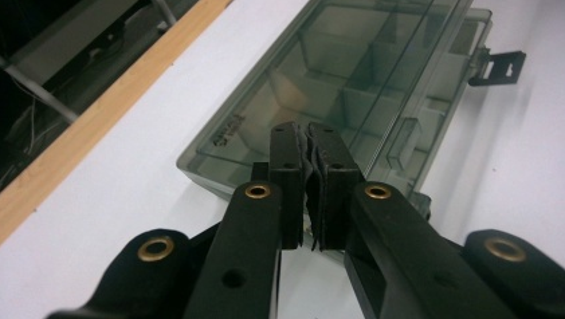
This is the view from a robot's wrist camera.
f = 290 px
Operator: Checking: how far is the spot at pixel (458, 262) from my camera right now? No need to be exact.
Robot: 5 centimeters.
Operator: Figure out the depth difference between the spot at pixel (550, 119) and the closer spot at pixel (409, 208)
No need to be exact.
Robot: 12 centimeters.
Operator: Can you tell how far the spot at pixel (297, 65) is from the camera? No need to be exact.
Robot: 25 centimeters.
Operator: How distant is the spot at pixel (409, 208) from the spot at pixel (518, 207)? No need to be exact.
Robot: 14 centimeters.
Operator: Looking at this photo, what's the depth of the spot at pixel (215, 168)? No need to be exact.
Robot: 19 centimeters.
